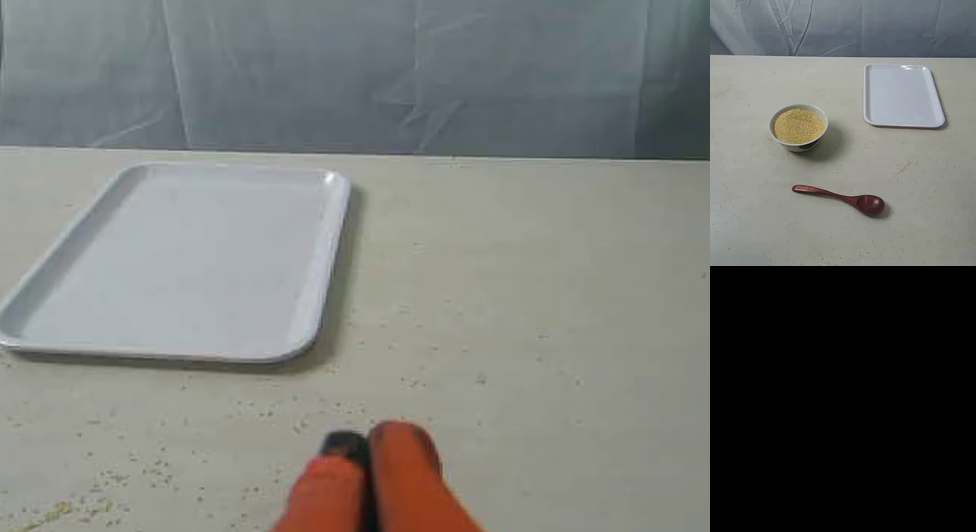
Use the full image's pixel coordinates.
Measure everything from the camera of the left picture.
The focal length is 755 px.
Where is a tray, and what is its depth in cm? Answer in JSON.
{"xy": [182, 262], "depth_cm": 52.1}
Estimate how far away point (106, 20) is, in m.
0.751
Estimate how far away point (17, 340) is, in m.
0.434
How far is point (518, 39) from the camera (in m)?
0.734
